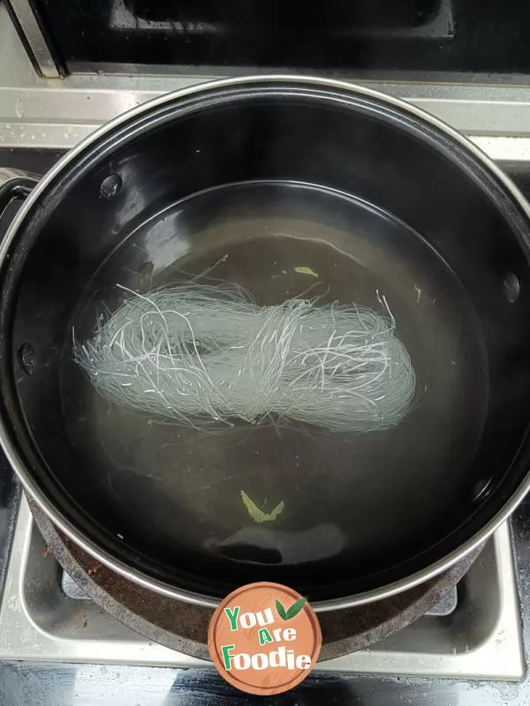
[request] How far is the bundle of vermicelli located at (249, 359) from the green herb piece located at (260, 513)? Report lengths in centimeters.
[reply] Estimated: 8.9cm.
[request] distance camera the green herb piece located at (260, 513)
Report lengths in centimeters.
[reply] The depth is 46.0cm.
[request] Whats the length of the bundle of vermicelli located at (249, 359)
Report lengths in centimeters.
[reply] Around 19.6cm, longest side.
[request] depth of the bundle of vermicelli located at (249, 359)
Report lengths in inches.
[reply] Roughly 19.3in from the viewpoint.
